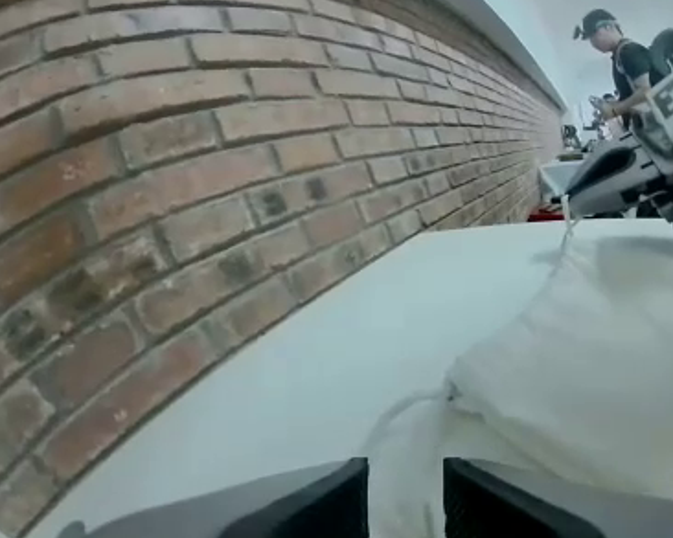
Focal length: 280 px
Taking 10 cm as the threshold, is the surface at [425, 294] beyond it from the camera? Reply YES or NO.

YES

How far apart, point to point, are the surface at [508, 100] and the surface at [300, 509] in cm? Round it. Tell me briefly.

Around 175 cm.

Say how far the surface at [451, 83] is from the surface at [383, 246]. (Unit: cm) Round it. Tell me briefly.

Best guess: 67 cm.

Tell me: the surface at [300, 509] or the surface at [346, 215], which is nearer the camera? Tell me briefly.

The surface at [300, 509], by the look of it.

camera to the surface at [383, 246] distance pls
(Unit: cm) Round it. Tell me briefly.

Close to 54 cm.

